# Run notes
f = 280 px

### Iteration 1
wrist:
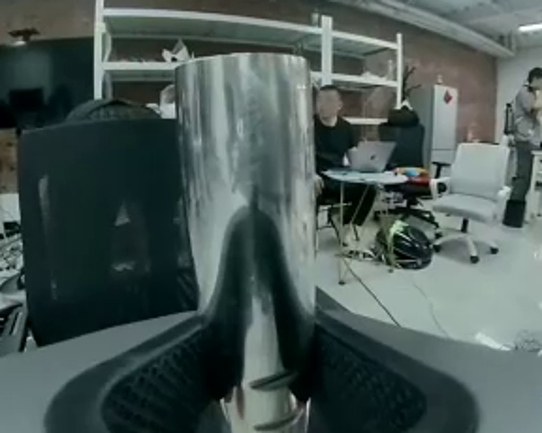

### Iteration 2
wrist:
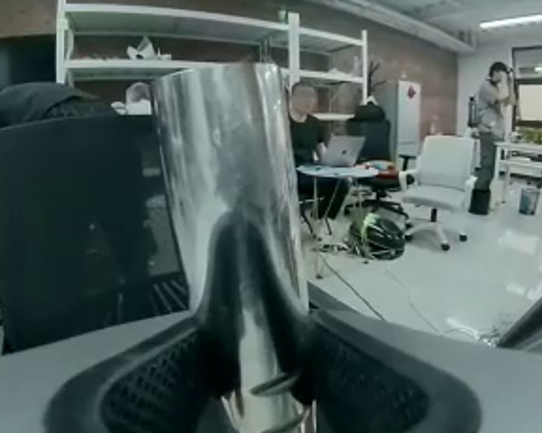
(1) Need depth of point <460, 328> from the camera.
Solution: 1.37 m
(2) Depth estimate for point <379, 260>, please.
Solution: 2.13 m
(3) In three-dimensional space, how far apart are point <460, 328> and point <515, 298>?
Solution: 0.58 m
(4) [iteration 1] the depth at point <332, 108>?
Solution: 2.02 m
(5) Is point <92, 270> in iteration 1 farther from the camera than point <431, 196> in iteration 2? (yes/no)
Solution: No
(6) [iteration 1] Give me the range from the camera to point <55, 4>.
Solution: 1.92 m
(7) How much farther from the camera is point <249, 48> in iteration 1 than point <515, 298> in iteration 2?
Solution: 1.27 m
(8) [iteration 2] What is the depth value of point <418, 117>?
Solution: 4.10 m
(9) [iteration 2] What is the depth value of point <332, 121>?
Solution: 3.57 m
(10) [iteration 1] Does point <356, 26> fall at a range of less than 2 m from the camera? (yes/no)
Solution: No
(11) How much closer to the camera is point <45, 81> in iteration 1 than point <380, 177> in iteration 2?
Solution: 1.00 m
